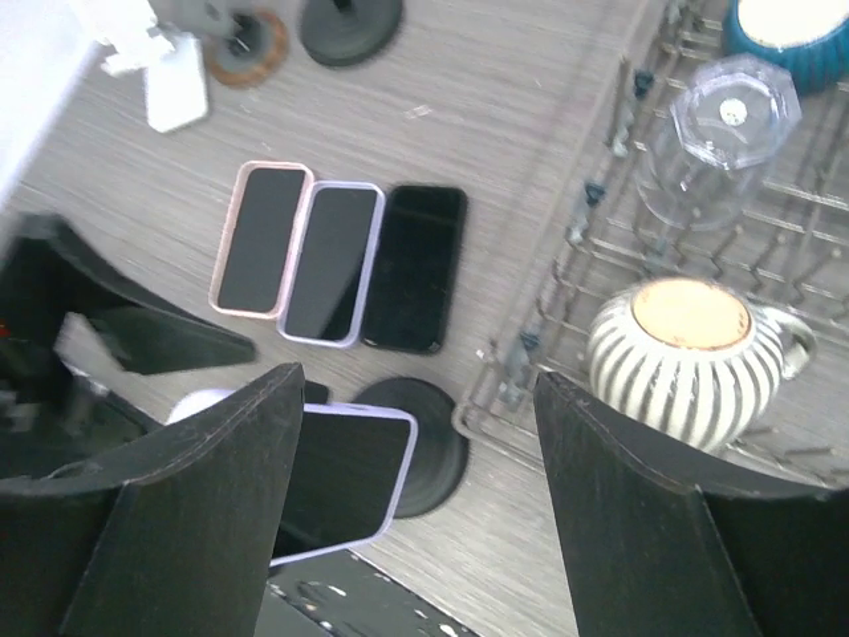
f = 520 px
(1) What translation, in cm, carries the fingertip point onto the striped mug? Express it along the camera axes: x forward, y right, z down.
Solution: (10.8, 13.5, 0.2)
